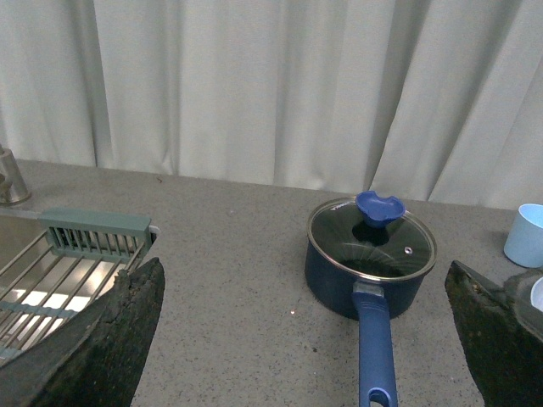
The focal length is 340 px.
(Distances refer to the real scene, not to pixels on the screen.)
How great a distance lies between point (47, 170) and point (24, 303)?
337mm

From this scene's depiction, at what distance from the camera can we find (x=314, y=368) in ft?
1.244

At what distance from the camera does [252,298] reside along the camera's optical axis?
45.8 cm

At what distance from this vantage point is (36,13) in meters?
0.578

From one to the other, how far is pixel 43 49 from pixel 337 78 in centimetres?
53.2

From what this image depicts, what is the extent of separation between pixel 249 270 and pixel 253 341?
0.122 metres

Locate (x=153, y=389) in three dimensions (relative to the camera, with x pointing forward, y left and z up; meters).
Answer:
(0.350, 0.122, -0.189)

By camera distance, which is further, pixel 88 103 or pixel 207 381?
pixel 88 103

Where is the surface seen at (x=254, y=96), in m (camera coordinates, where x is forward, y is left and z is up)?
(0.616, 0.031, 0.205)

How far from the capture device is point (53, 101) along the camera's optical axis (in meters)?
0.666

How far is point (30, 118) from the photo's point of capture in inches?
27.51

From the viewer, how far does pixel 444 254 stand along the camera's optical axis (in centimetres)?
56.9

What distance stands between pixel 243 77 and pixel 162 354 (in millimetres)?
460

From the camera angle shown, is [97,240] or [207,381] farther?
[97,240]

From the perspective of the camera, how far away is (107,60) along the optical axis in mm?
598

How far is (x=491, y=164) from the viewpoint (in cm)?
63.9

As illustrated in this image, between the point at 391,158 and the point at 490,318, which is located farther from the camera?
the point at 391,158
